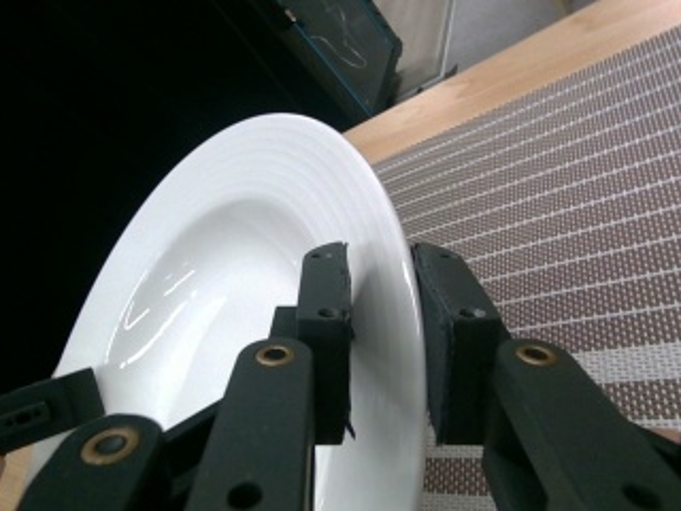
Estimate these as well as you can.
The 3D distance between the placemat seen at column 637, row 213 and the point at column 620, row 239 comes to 12mm.
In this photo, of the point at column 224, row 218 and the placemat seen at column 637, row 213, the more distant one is the point at column 224, row 218.
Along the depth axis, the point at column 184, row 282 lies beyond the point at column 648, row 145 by 34mm.
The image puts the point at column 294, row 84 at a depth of 1333mm.
